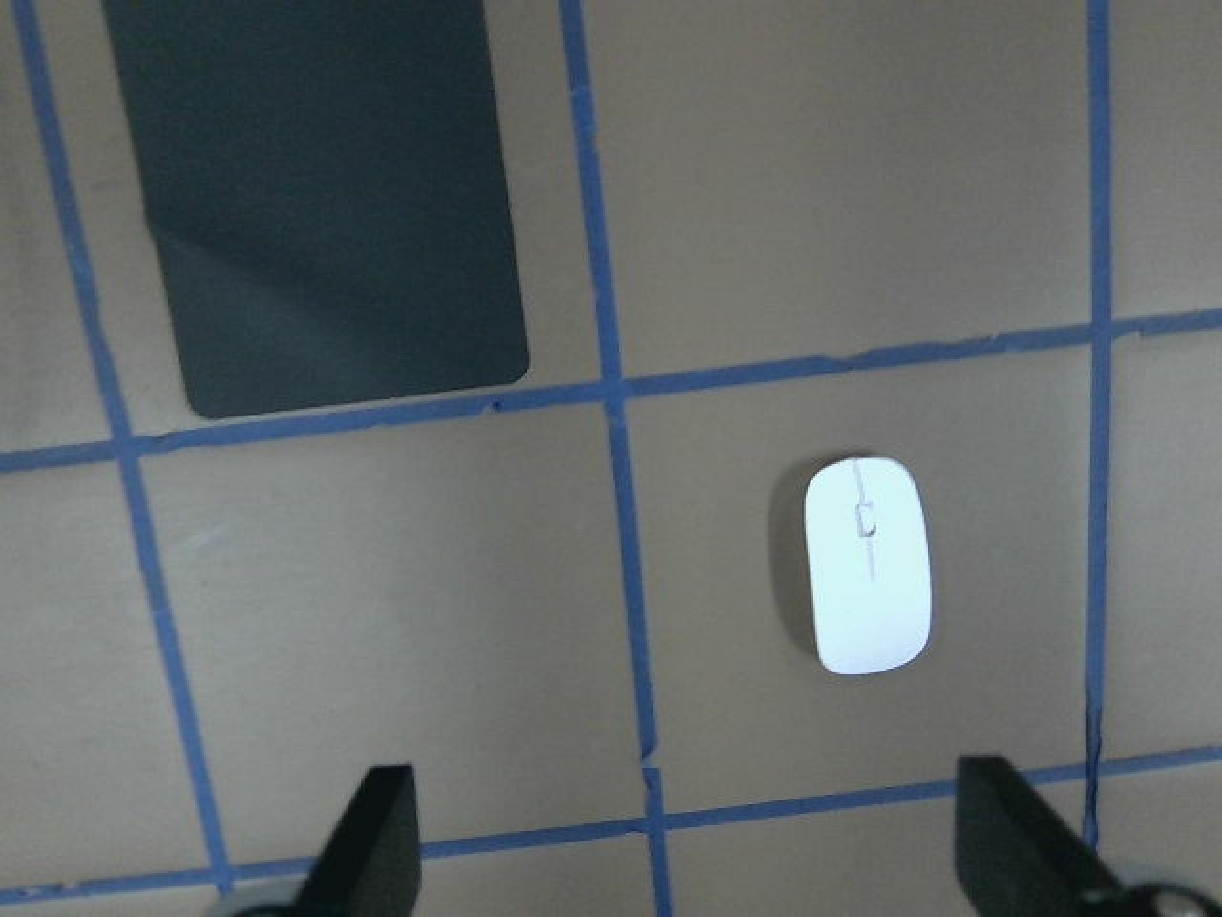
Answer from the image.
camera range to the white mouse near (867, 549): 17in
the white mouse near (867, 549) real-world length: 4in
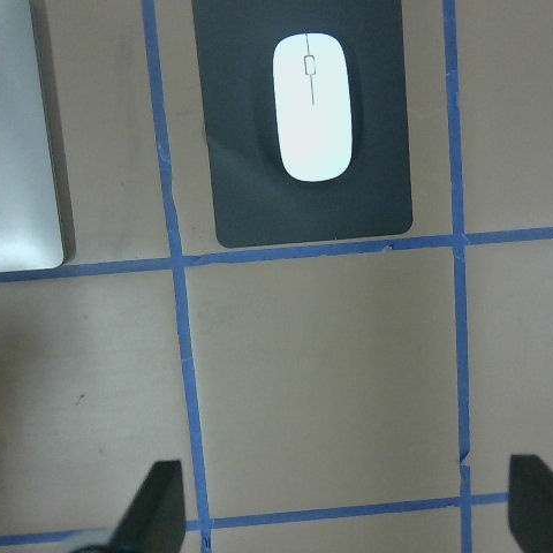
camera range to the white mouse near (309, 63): 16in
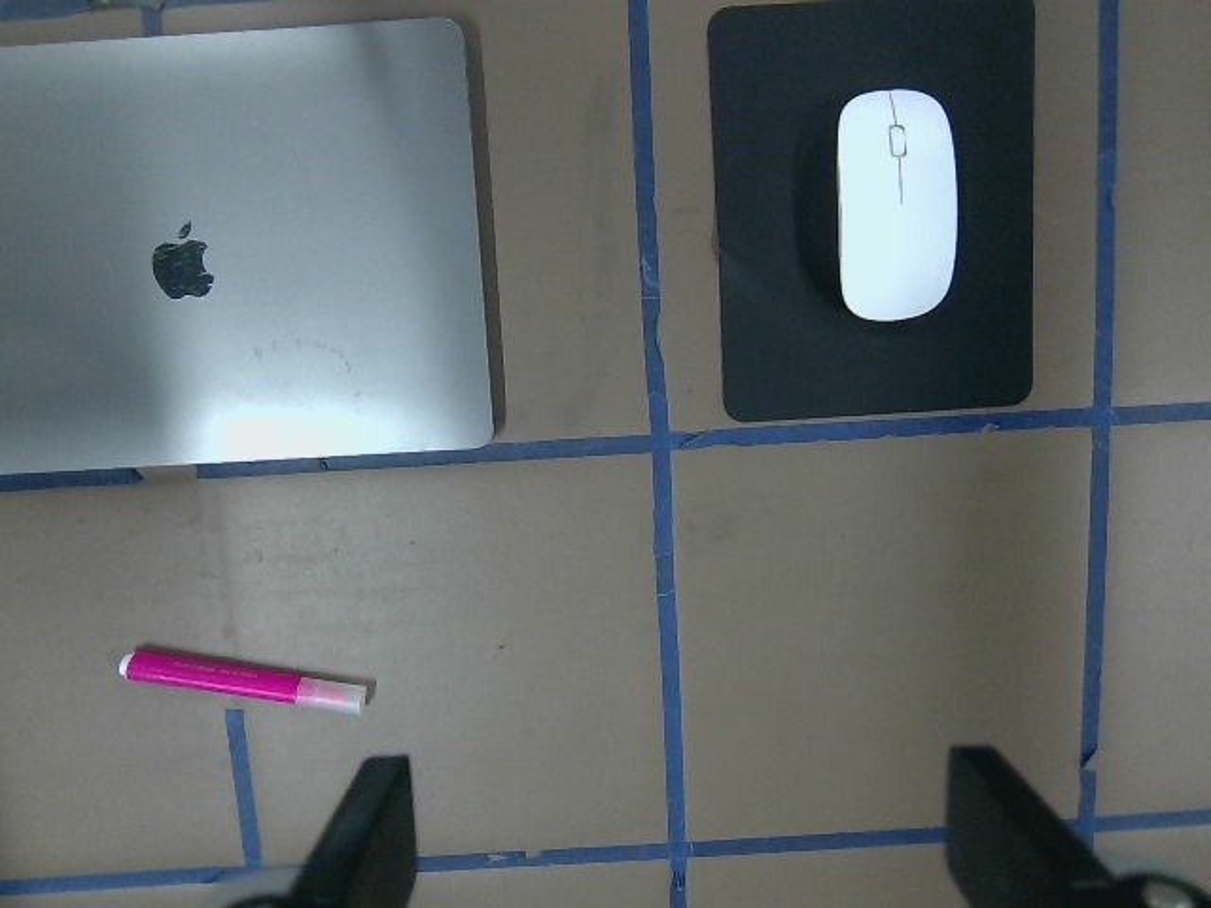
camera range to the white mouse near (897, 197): 17in
